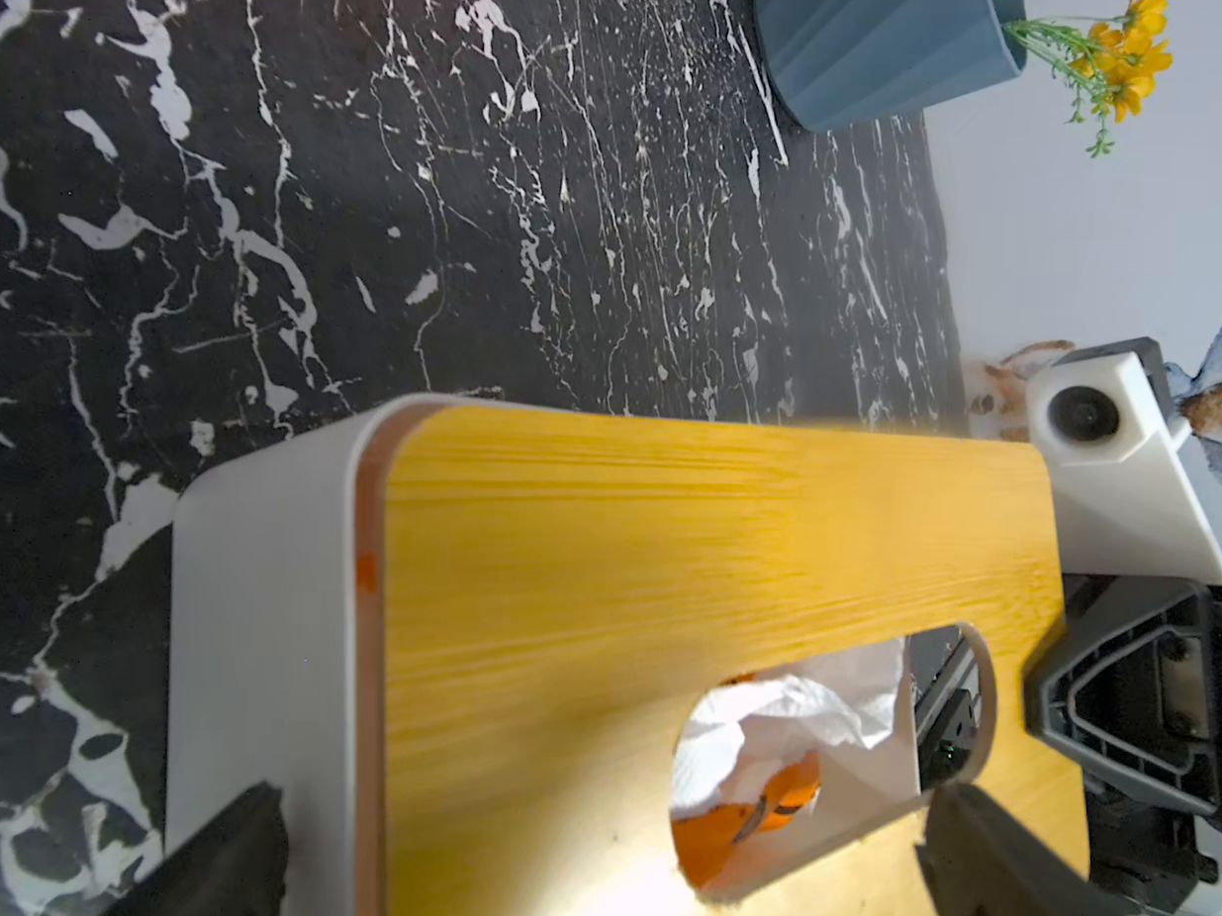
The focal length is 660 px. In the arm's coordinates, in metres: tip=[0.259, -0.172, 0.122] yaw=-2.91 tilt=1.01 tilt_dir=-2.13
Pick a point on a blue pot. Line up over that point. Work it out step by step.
Blue pot: at (878, 6)
Going straight down, the gripper lands at: (566, 803)
Error right in the picture ≈ 0.240 m
Error up in the picture ≈ 0.302 m
Picture right, in the arm's axes = (cos(yaw), sin(yaw)) = (cos(-2.91), sin(-2.91)) = (-0.973, -0.230)
Picture up, in the arm's axes = (-sin(yaw), cos(yaw)) = (0.230, -0.973)
Move = error right × picture right + error up × picture up = 0.240 × (-0.973, -0.230) + 0.302 × (0.230, -0.973) = (-0.164, -0.349) m
New position = tip + move = (0.259, -0.172) + (-0.164, -0.349) = (0.095, -0.521) m
Length of the move = √((-0.164)² + (-0.349)²) = 0.386 m
Already lined up (within 0.02 m)? 0.386 ≥ 0.02, so no
